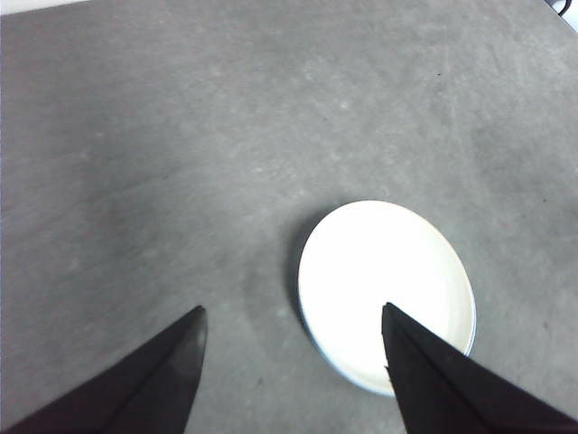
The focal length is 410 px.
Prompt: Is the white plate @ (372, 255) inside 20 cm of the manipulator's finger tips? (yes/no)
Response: No

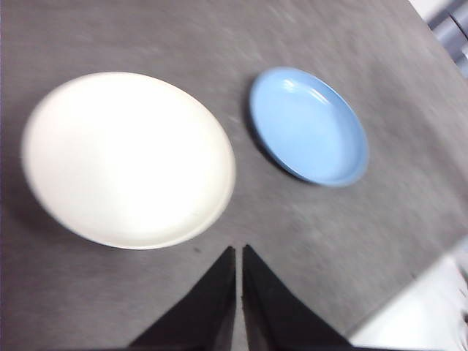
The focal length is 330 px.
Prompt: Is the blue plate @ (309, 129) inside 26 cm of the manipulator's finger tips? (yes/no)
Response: No

